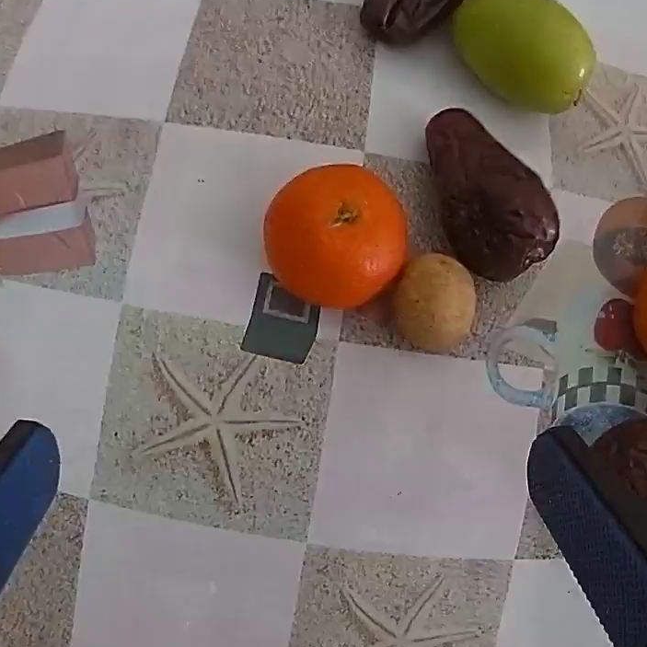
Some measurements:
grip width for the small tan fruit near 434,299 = 2.2 centimetres
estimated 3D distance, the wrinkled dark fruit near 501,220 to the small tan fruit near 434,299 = 2.8 centimetres
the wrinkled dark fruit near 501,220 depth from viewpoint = 14.3 centimetres
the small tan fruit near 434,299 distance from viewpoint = 14.2 centimetres
